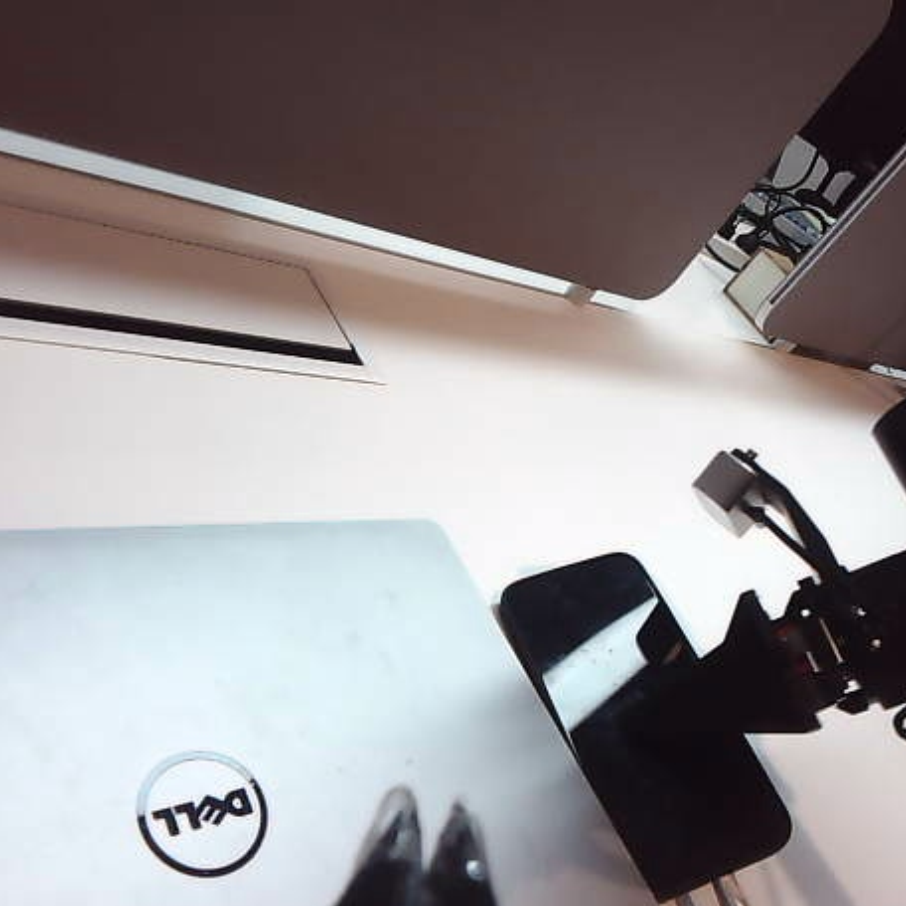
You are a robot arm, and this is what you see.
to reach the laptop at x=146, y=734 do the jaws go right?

No.

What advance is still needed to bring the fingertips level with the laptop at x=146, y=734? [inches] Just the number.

5.6

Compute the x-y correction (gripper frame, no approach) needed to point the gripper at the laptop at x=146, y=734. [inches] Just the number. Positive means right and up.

[-4.3, -5.0]

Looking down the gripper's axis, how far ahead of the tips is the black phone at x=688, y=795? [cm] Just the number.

23.0

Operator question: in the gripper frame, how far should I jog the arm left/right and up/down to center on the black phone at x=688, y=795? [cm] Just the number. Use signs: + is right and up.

[8.6, -25.0]

